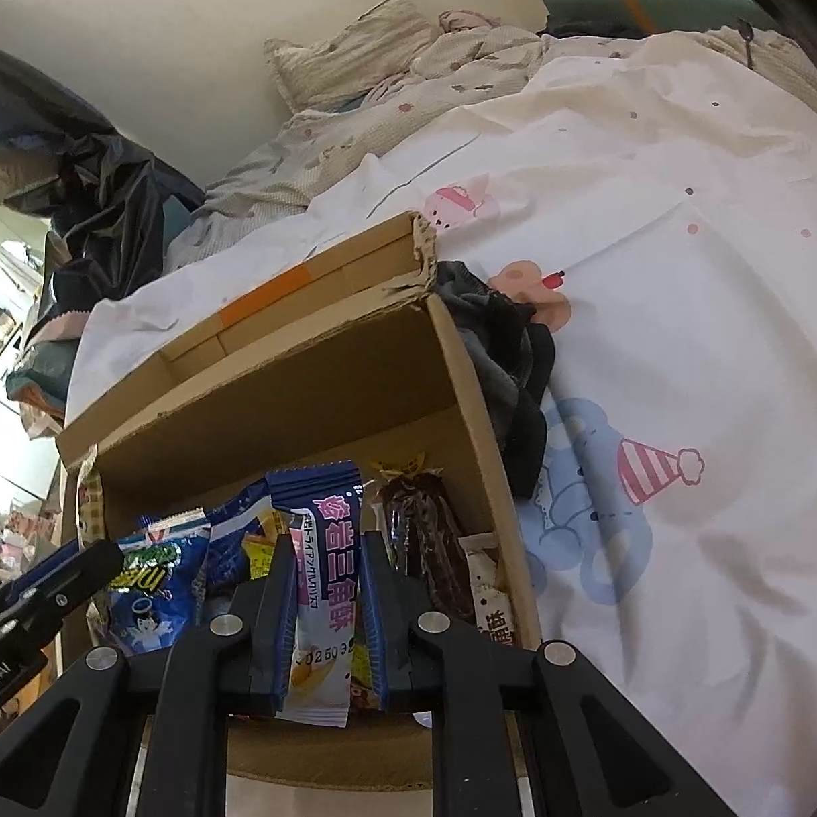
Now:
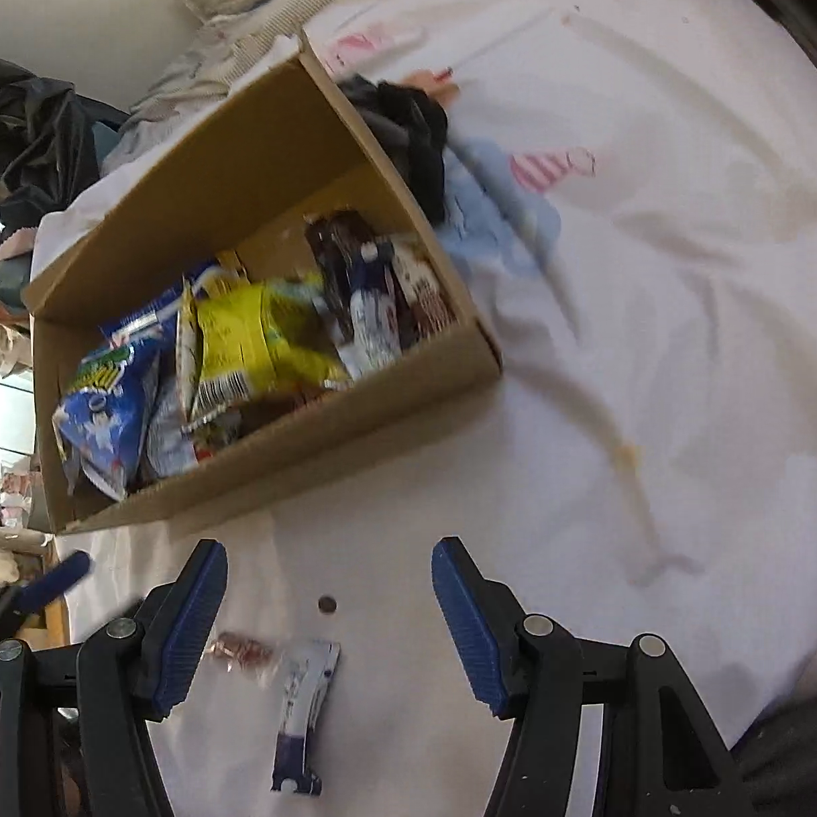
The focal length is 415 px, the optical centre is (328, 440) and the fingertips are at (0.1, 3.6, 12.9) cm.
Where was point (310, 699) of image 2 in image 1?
out of view
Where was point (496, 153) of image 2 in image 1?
[603, 429]
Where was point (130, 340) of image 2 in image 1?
[175, 535]
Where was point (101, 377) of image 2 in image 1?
[145, 579]
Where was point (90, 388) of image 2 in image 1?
[133, 590]
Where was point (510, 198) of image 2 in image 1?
[607, 495]
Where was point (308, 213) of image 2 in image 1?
[387, 467]
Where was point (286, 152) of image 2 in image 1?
[380, 389]
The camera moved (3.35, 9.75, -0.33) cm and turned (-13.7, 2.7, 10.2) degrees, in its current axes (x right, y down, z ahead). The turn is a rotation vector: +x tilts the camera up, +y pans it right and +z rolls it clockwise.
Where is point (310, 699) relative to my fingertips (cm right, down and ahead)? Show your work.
Match in image 1: out of view, so can't triangulate
Depth by eye ≈ 18.7 cm
Right of the camera ≈ -0.9 cm
Down from the camera ≈ 13.6 cm
Offset = (right, down, depth) − fingertips = (-0.9, 13.6, 18.7) − (0.1, 3.6, 12.9) = (-1.0, 10.0, 5.8) cm
If I closed now, would that point be between the fingertips? no
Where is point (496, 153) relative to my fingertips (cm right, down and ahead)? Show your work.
Match in image 1: (603, 429)
Lens distortion: too large to triangulate
Depth by eye ≈ 19.6 cm
Right of the camera ≈ 10.4 cm
Down from the camera ≈ -17.9 cm
Offset = (right, down, depth) − fingertips = (10.4, -17.9, 19.6) − (0.1, 3.6, 12.9) = (10.3, -21.5, 6.7) cm
If I closed now, would that point be between the fingertips? no
